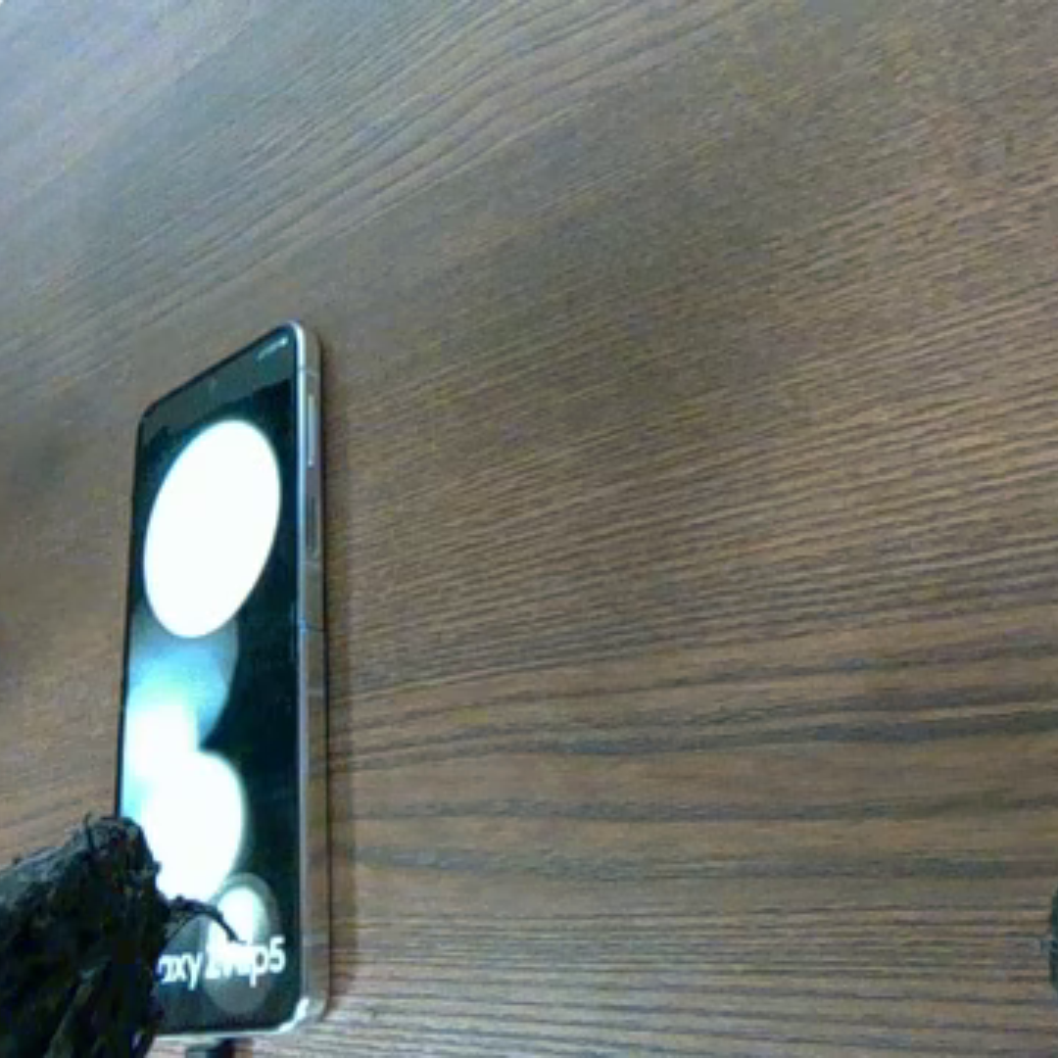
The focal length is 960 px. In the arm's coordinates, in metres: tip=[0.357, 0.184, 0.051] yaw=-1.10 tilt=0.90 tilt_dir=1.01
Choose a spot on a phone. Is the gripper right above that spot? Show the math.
Phone: pixel (221, 792)
Spot straight below the gripper: (841, 861)
Offset right in the image ≈ -0.144 m
Offset up in the image ≈ 0.013 m
Image right, in the arm's axes = (cos(yaw), sin(yaw)) = (cos(-1.10), sin(-1.10)) = (0.454, -0.891)
Image up, in the arm's axes = (-sin(yaw), cos(yaw)) = (0.891, 0.454)
Move = offset right × image right + offset up × image up = -0.144 × (0.454, -0.891) + 0.013 × (0.891, 0.454) = (-0.054, 0.134) m
Goal = tip + move = (0.357, 0.184) + (-0.054, 0.134) = (0.303, 0.318) m
Distance to move = √((-0.054)² + 0.134²) = 0.144 m
Lined up (within 0.02 m)? 0.144 ≥ 0.02, so no
